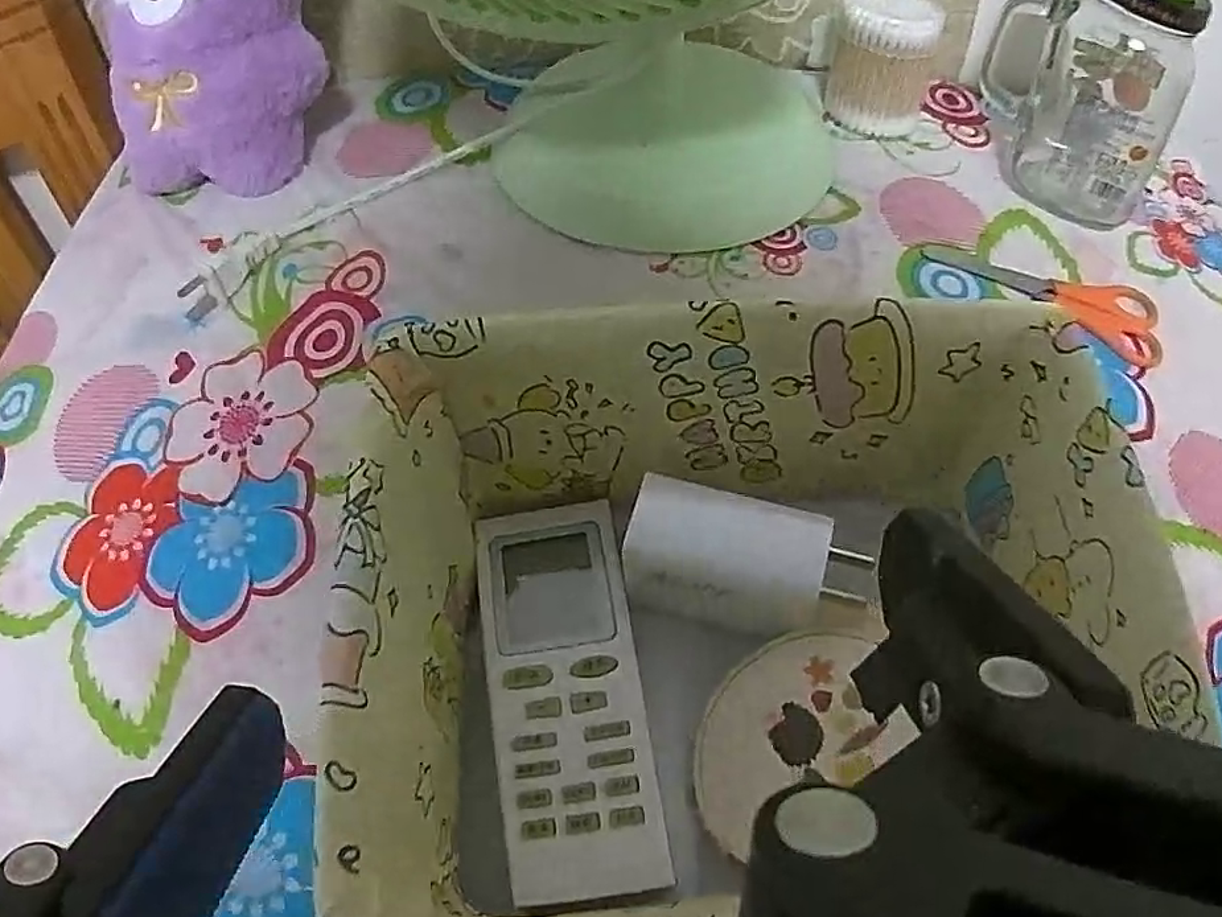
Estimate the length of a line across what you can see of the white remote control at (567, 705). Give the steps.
Actual size ≈ 4.3 cm
Endpoints: (491, 719), (642, 693)
Apparent size = sqrt((642 - 491)^2 + (719 - 693)^2) = 153 px
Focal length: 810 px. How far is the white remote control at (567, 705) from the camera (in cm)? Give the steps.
Distance = focal length * actual size / apparent size = 810 * 4.3 / 153 = 22.8 cm
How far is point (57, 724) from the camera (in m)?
0.244
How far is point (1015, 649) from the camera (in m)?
0.078
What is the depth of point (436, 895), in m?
0.174
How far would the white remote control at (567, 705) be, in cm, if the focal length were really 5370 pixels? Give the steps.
Distance = focal length * actual size / apparent size = 5370 * 4.3 / 153 = 150.9 cm
